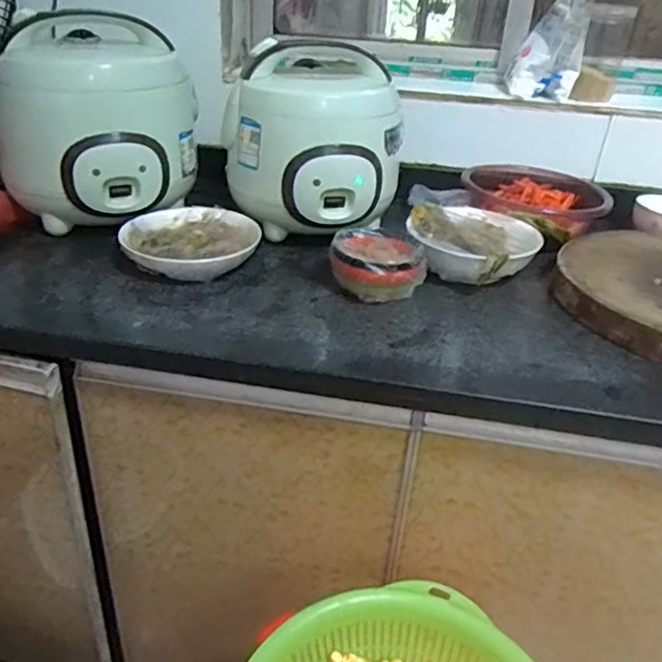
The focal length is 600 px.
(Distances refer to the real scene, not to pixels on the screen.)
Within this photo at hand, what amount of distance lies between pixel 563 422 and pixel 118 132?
0.66 m

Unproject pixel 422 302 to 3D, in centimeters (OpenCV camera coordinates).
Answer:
(11.3, -3.6, 75.0)

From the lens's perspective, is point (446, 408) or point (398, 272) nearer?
point (446, 408)

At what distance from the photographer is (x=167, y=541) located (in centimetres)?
84.3

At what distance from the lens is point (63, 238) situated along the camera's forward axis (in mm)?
857

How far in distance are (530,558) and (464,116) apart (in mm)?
681

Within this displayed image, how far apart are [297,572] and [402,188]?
62.3cm

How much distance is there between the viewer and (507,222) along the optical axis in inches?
34.00

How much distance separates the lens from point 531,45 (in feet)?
3.17

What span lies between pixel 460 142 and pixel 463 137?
1.1 centimetres

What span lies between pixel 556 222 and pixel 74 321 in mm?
702

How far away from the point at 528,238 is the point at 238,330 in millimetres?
423

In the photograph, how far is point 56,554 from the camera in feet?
2.73

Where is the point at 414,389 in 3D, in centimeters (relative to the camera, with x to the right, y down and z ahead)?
(8.3, 5.8, 60.2)

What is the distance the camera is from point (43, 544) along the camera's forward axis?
83.4 cm

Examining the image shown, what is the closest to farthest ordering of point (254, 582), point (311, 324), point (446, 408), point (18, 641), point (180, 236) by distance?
point (446, 408), point (311, 324), point (180, 236), point (254, 582), point (18, 641)

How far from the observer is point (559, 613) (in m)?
0.78

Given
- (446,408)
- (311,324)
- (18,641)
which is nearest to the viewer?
(446,408)

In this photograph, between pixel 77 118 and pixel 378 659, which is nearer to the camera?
pixel 378 659

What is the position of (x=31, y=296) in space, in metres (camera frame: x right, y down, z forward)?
(-0.368, -0.042, 0.727)

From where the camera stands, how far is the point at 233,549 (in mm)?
822

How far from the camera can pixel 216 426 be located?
0.72m

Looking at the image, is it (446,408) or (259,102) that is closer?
(446,408)
